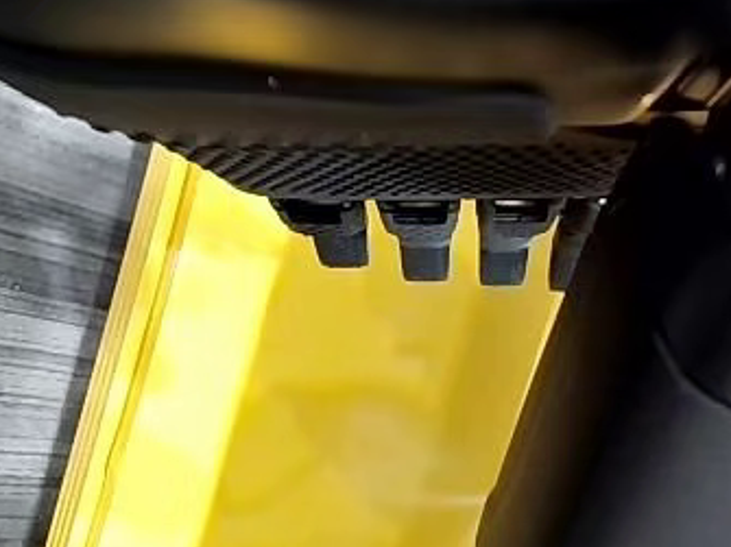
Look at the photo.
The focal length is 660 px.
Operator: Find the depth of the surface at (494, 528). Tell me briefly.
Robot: Estimated at 6.9 centimetres.
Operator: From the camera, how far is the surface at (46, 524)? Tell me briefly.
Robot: 68.2 centimetres or so.
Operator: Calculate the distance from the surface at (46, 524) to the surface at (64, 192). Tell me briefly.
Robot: 31.8 centimetres
